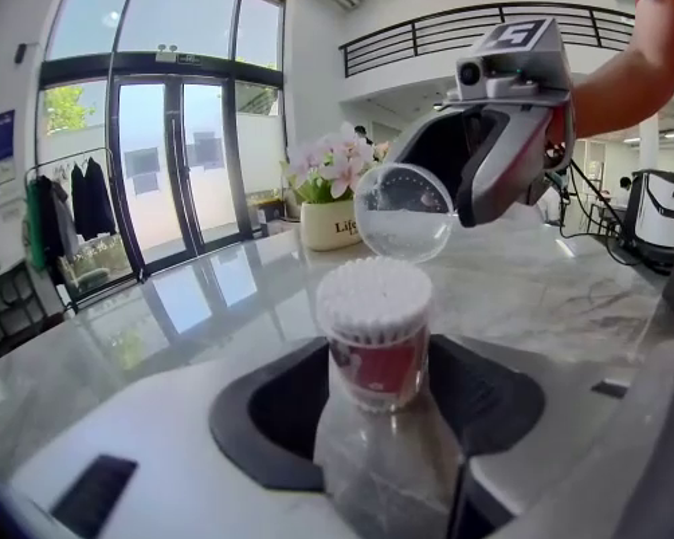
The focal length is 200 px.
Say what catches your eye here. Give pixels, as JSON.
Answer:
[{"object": "clear round lid", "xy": [406, 211]}, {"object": "tub", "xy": [376, 330]}]

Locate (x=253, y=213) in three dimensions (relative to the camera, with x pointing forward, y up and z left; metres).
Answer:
(2.779, 0.773, 1.225)

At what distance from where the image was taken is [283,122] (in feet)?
8.679

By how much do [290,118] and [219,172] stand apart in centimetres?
131.9

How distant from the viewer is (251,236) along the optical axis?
2.868 meters

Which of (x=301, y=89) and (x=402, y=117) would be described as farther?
(x=402, y=117)

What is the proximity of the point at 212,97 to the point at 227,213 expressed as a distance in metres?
1.581

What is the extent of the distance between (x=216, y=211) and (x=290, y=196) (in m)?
1.018

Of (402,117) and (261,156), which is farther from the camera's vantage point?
(402,117)

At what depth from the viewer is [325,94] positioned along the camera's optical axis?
2703 millimetres

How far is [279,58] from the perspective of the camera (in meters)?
2.129

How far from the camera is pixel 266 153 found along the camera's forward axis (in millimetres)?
2652

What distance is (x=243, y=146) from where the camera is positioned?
2.396 m

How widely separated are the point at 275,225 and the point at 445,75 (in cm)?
318.0

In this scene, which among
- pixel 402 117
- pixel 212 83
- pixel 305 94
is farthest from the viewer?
pixel 402 117

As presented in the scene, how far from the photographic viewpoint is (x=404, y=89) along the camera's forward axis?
7.912 ft

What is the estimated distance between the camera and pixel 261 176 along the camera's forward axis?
2717 mm

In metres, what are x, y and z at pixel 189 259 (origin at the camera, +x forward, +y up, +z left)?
(2.372, 0.077, 1.893)
